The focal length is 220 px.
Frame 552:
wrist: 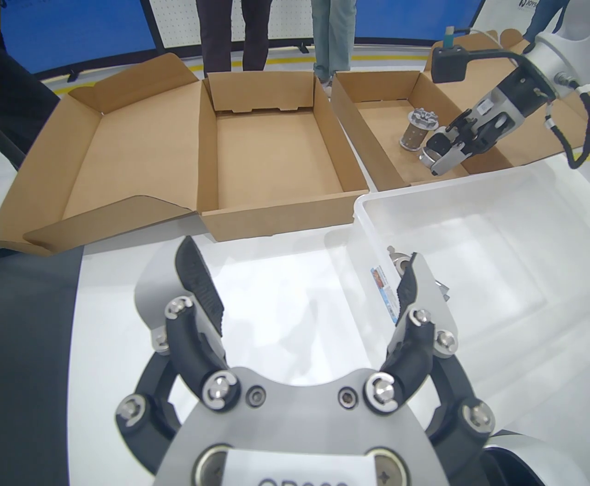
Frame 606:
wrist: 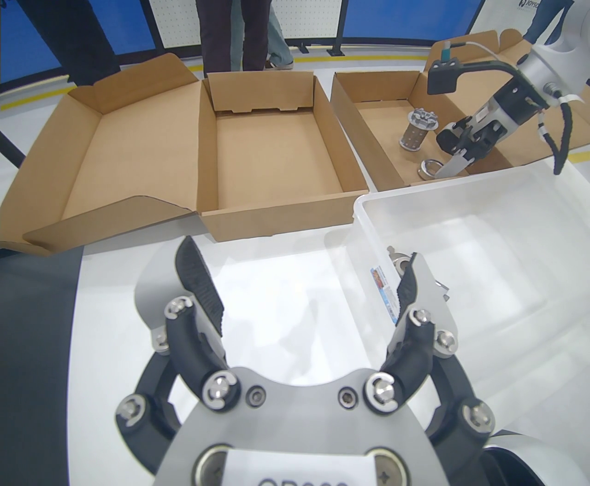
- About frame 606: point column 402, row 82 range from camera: 19 in
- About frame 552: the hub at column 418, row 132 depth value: 16 in
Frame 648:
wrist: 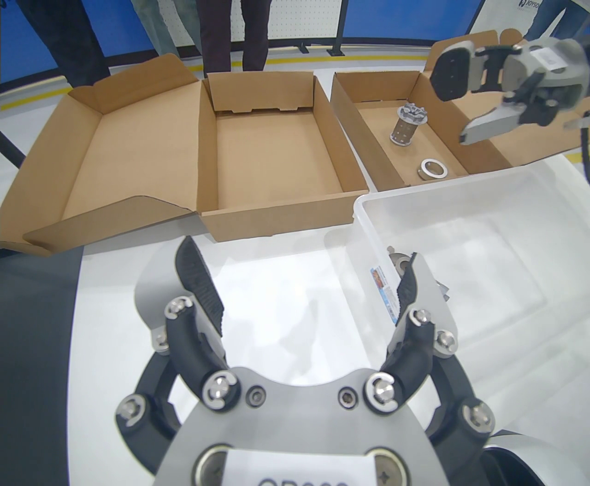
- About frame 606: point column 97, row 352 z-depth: 10 in
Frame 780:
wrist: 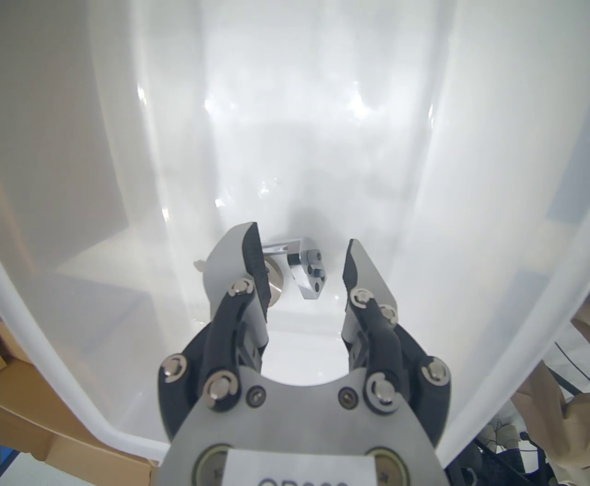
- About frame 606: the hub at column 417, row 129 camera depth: 15 in
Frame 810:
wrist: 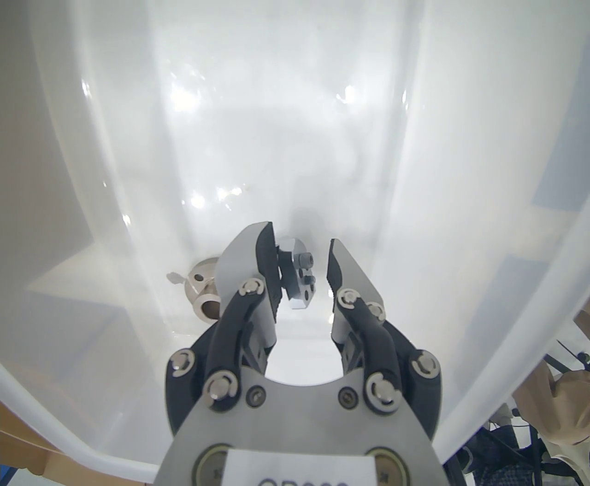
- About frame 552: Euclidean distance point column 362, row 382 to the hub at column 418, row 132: 18 in
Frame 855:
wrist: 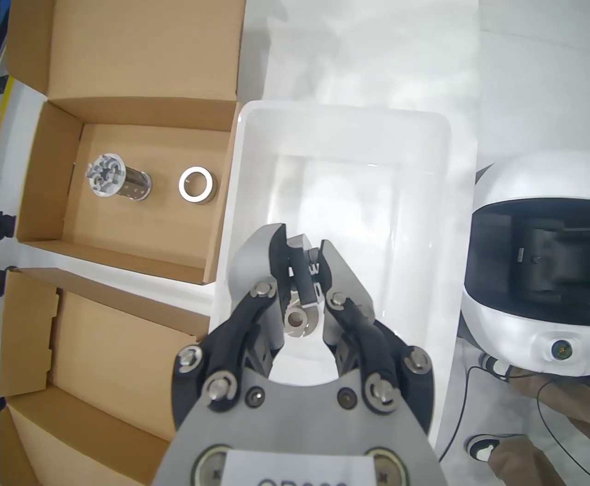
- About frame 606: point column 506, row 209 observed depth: 13 in
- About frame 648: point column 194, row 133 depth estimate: 13 in
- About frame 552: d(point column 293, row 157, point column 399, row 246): 9 in
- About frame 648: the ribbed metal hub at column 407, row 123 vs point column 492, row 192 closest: Point column 492, row 192
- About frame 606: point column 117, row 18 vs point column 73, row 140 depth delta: 32 in
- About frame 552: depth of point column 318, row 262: 12 in
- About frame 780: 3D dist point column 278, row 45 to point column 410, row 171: 4 in
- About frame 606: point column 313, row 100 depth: 18 in
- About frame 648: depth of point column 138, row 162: 12 in
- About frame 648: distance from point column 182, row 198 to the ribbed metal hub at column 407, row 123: 16 in
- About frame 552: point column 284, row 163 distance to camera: 15 in
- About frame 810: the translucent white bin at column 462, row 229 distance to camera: 5 in
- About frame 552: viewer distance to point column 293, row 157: 16 in
